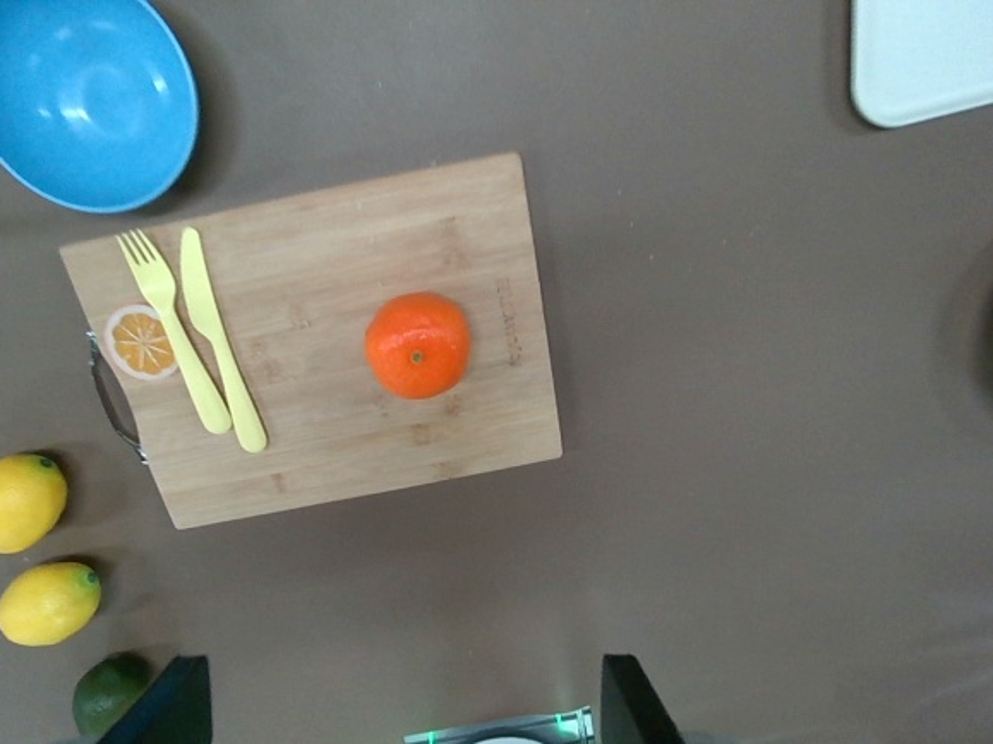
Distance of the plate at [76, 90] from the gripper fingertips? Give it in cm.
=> 44.1 cm
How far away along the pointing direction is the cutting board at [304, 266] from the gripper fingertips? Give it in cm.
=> 32.5 cm
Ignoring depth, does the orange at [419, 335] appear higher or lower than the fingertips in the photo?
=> higher
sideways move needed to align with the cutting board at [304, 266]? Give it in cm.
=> left 9.4 cm
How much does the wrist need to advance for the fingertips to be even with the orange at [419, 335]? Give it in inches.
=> 11.2 in
